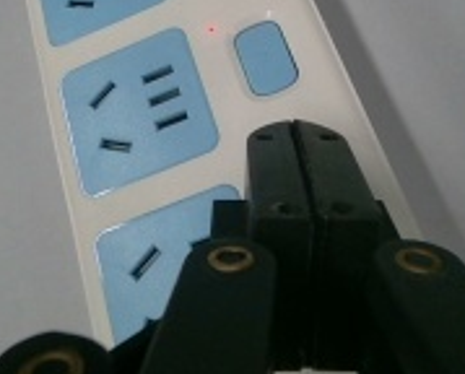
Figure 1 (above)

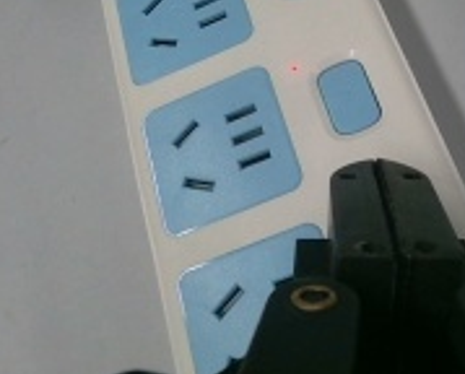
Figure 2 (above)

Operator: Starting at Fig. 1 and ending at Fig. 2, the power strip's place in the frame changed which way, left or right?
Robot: right
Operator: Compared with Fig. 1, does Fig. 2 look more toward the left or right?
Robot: left
